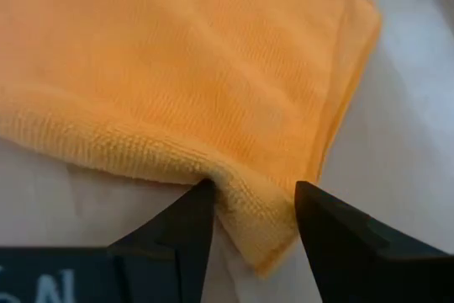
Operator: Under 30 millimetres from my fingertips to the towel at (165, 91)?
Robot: No.
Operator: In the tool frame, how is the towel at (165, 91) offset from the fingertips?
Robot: 38 millimetres left, 39 millimetres up and 25 millimetres forward.
